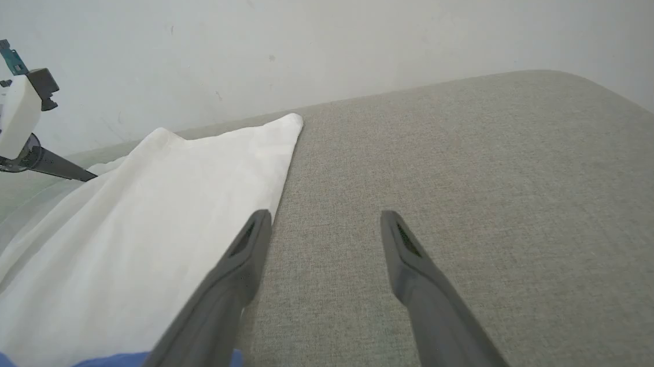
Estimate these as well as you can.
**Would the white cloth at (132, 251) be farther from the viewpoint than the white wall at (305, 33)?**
no

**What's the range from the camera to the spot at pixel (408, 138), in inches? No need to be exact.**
~11 inches

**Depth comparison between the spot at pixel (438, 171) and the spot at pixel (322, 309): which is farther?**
the spot at pixel (438, 171)

